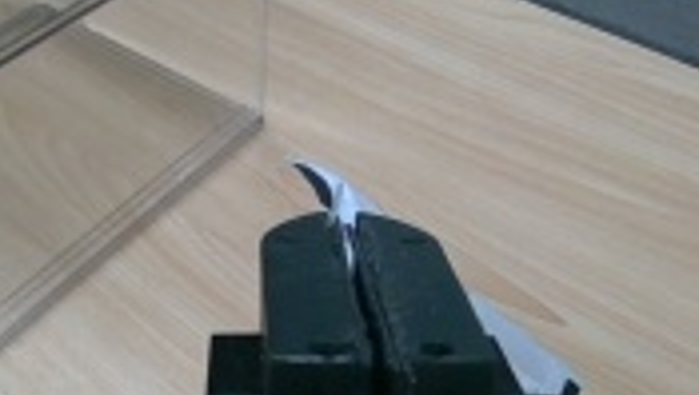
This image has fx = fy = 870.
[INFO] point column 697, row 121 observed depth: 17 inches
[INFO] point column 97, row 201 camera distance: 12 inches
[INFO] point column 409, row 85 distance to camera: 17 inches
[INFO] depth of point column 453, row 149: 16 inches
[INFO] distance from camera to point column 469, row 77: 17 inches
